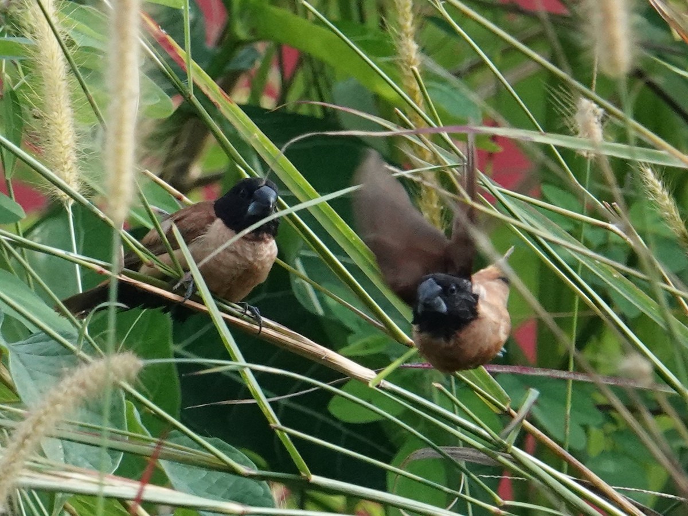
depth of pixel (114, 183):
38.4 centimeters
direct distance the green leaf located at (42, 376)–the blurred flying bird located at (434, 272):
18.5 centimeters
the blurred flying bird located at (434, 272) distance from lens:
61.1 centimeters
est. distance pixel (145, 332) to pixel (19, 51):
16.8 centimeters
